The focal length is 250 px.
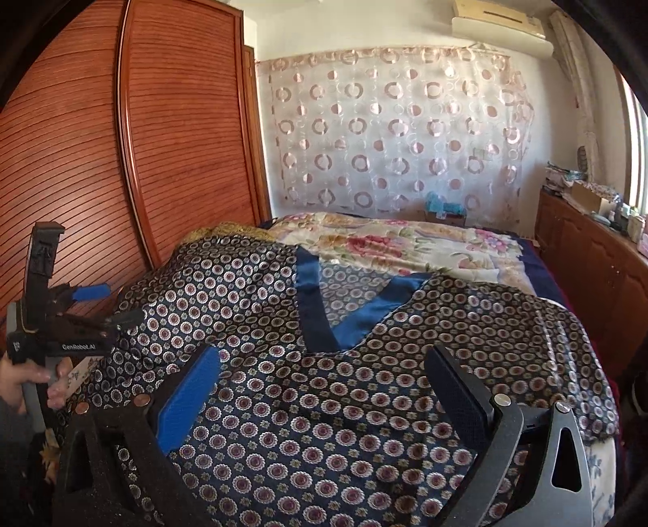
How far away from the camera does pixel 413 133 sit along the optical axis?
1.519 meters

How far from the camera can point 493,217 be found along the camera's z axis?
1.552 meters

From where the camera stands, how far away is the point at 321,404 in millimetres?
197

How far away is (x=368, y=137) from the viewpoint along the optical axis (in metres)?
1.653

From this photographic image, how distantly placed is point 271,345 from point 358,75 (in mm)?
1954

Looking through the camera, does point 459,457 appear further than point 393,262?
No

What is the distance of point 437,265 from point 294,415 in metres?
0.831

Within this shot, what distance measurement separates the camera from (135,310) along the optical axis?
209mm

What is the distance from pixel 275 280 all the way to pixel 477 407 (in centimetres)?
33.1

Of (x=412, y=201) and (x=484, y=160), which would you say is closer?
(x=484, y=160)

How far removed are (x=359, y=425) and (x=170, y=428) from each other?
15.3 cm

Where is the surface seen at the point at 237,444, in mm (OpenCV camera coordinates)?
(-70, 134, 162)

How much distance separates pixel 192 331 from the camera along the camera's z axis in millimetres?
287

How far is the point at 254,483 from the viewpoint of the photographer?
0.132m

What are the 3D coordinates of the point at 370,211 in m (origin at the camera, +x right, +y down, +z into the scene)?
(0.368, -0.528, 1.945)

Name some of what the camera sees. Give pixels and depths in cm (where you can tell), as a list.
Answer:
- floral quilt [405, 239]: 109.1 cm
- slatted wooden wardrobe [121, 142]

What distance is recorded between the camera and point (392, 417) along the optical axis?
0.178 metres

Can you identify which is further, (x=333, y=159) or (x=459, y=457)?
(x=333, y=159)
